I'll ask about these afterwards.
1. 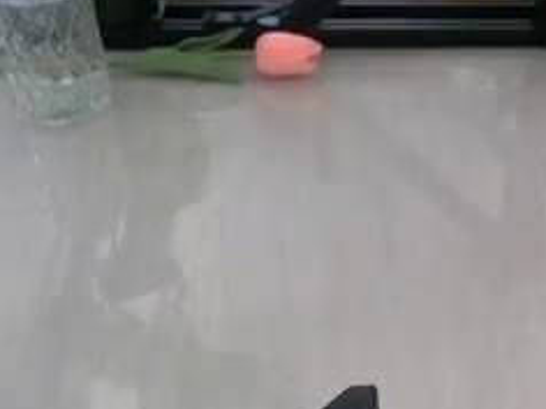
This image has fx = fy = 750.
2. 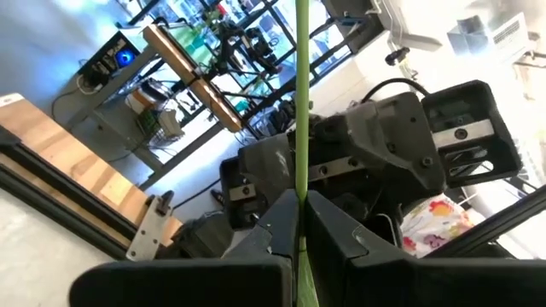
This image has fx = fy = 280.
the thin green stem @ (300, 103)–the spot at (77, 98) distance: 2312mm
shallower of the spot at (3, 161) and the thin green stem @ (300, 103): The thin green stem @ (300, 103)
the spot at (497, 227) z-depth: 538mm
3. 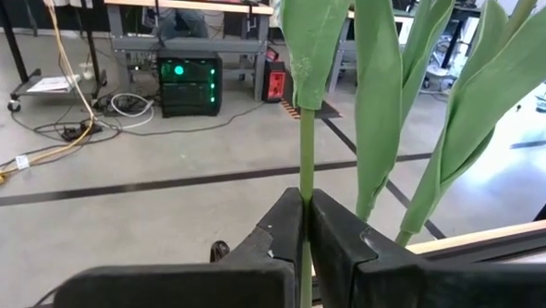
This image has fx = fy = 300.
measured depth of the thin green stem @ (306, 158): 99mm
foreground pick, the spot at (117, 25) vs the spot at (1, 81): The spot at (117, 25)
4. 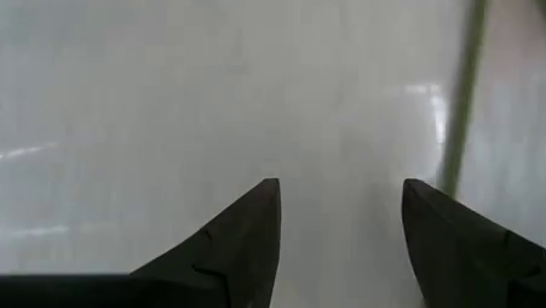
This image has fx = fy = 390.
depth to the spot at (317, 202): 138mm
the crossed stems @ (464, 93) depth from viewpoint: 132mm
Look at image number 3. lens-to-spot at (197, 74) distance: 2403mm
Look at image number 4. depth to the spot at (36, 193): 157mm
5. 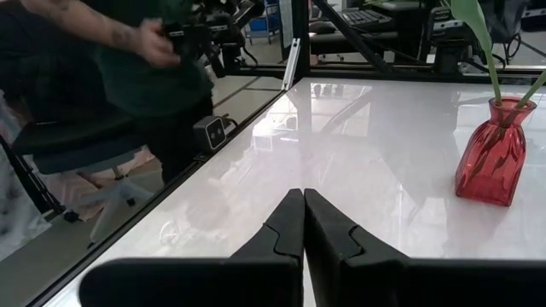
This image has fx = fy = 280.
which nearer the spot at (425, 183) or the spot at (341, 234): The spot at (341, 234)
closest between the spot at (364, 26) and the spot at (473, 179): The spot at (473, 179)
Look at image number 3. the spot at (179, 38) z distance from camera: 2383mm
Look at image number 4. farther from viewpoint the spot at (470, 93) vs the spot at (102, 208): The spot at (102, 208)
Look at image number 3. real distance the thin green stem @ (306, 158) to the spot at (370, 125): 33mm
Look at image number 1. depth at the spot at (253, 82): 592mm
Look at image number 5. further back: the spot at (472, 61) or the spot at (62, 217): The spot at (62, 217)
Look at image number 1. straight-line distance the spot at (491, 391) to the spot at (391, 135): 237mm
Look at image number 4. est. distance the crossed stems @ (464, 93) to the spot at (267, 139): 72mm
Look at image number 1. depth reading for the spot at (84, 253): 426mm
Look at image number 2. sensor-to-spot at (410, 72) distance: 4634mm
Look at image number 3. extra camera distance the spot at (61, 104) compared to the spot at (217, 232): 1089mm
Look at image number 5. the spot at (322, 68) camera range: 816mm
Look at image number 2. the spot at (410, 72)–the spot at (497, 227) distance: 4749mm
